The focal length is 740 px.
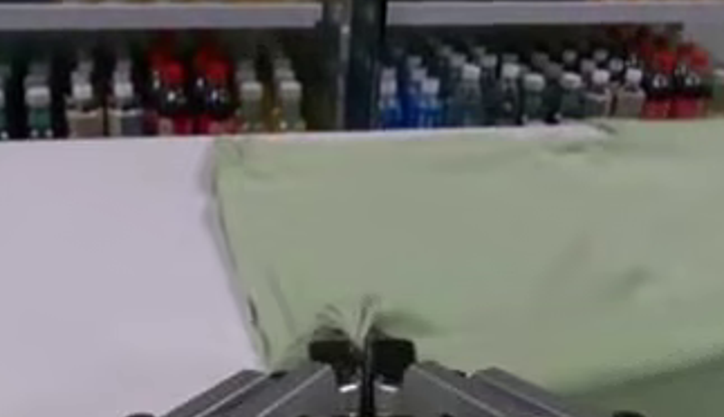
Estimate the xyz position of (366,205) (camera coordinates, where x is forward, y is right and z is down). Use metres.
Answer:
(0.482, 0.002, -0.003)

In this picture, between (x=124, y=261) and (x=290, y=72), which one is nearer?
(x=124, y=261)

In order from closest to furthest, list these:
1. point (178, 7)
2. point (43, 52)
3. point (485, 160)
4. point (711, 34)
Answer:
point (485, 160) → point (178, 7) → point (43, 52) → point (711, 34)

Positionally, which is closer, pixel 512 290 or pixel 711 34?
pixel 512 290

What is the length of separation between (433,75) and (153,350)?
46.60 inches

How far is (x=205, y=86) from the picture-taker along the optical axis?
126.1 centimetres

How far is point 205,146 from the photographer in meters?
0.546

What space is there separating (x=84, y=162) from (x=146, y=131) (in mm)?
794

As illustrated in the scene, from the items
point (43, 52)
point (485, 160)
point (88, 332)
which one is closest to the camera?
point (88, 332)

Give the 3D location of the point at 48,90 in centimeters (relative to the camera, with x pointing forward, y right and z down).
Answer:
(120.3, -52.9, -19.7)

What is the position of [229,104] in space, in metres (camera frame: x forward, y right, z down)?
(1.282, -0.234, -0.183)

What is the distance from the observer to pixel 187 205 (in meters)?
0.468

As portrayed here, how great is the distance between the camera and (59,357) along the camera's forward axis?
0.339 metres

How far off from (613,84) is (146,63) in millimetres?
912

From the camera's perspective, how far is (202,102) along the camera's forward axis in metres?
1.270

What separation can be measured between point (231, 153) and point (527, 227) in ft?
0.692

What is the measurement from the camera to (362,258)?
16.79 inches

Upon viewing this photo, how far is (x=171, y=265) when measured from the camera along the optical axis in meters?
0.411

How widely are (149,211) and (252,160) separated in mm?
94

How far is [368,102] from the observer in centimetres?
125.7

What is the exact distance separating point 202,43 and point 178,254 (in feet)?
3.418

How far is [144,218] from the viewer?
450 millimetres

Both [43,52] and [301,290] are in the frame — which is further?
[43,52]
